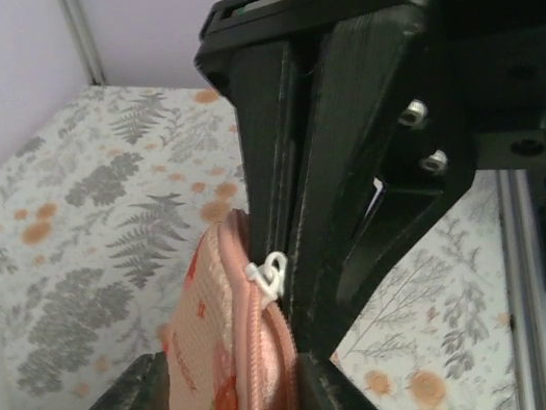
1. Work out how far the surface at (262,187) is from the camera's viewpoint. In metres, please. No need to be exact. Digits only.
0.11
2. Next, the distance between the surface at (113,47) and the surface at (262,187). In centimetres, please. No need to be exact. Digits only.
84
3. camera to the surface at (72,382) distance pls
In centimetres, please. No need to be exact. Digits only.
40
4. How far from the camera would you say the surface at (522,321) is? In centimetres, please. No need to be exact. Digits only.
42
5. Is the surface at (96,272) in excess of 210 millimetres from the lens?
Yes.
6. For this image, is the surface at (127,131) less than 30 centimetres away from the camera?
No.
